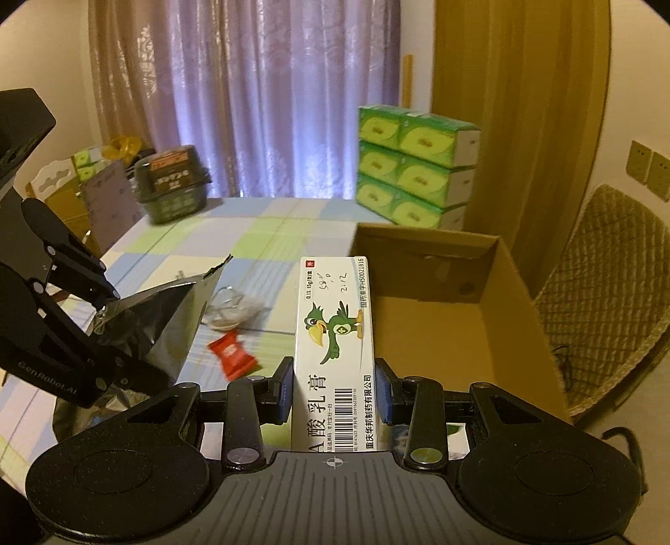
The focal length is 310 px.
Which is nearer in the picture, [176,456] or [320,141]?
[176,456]

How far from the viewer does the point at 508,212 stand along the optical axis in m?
0.736

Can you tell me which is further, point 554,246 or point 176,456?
point 554,246

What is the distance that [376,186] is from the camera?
67.7cm

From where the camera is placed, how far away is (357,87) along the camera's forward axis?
4.095 ft

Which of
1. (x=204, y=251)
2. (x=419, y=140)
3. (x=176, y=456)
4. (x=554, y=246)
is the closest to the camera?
(x=176, y=456)

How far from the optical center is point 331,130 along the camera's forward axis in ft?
4.629

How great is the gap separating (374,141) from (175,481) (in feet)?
2.258

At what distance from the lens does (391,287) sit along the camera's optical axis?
0.484 metres

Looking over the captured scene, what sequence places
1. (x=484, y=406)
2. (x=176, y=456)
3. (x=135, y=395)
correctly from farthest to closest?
(x=135, y=395)
(x=484, y=406)
(x=176, y=456)

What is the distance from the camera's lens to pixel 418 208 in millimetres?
601

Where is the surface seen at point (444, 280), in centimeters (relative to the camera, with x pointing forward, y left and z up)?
(45.4, -16.6, 1.6)

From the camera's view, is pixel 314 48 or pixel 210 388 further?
pixel 314 48

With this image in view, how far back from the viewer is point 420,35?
24.74 inches

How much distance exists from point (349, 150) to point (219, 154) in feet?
2.253

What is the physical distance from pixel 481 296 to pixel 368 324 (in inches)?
15.45

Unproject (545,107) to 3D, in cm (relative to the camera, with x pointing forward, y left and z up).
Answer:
(53.6, -51.4, 44.5)

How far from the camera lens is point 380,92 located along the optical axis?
4.086 feet

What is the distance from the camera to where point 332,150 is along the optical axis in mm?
1484

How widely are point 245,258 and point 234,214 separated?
0.690ft

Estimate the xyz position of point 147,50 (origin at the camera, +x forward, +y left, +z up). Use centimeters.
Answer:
(110.3, 101.6, 131.1)

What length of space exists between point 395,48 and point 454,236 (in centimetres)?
122.9

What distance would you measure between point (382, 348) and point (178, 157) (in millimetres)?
632
